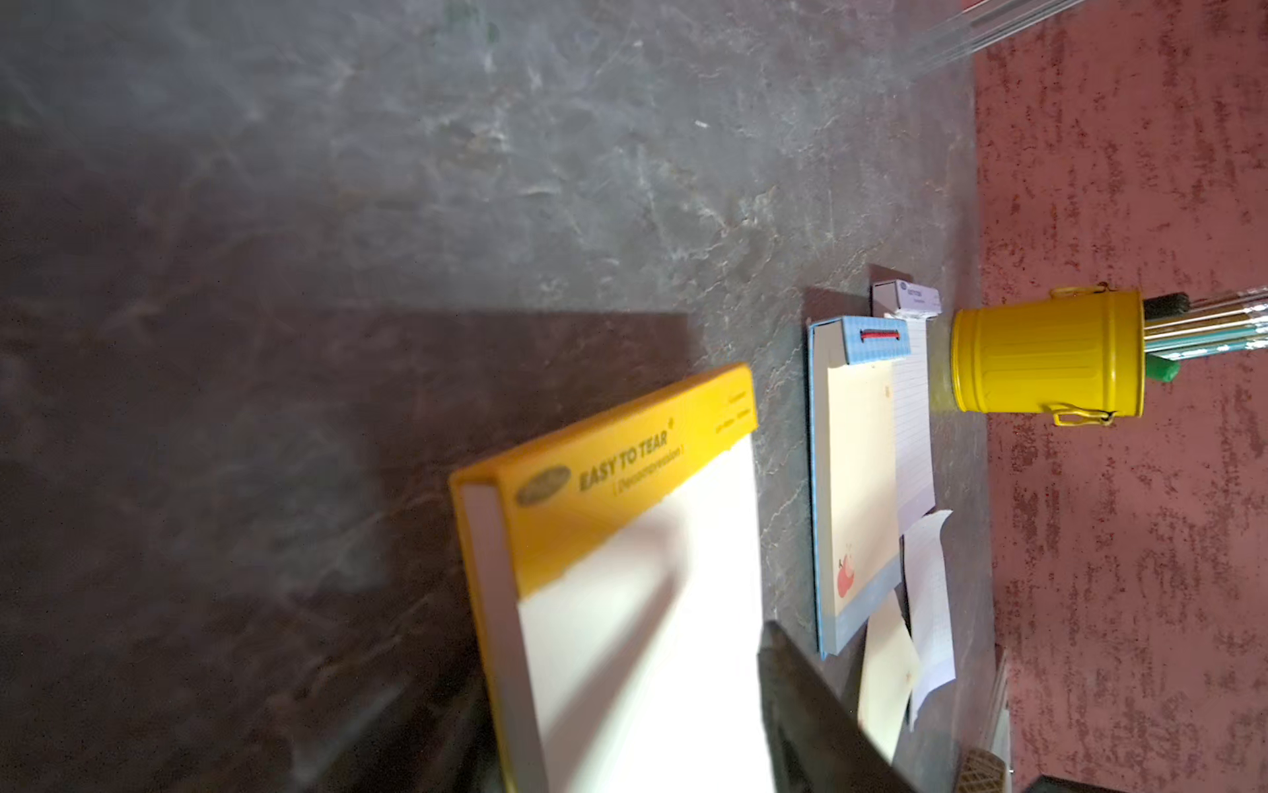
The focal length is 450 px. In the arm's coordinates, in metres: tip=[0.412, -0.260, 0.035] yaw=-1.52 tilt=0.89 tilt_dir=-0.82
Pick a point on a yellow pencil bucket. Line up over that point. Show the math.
Yellow pencil bucket: pixel (1054, 356)
Spot straight below the gripper: (629, 645)
Error right in the picture ≈ 0.421 m
Error up in the picture ≈ 0.090 m
Picture right, in the arm's axes = (cos(yaw), sin(yaw)) = (cos(-1.52), sin(-1.52)) = (0.051, -0.999)
Picture up, in the arm's axes = (-sin(yaw), cos(yaw)) = (0.999, 0.051)
Move = error right × picture right + error up × picture up = 0.421 × (0.051, -0.999) + 0.090 × (0.999, 0.051) = (0.111, -0.416) m
New position = tip + move = (0.412, -0.260) + (0.111, -0.416) = (0.523, -0.676) m
Distance to move = √(0.111² + (-0.416)²) = 0.431 m
Lined up to begin with (within 0.02 m)? 0.431 ≥ 0.02, so no
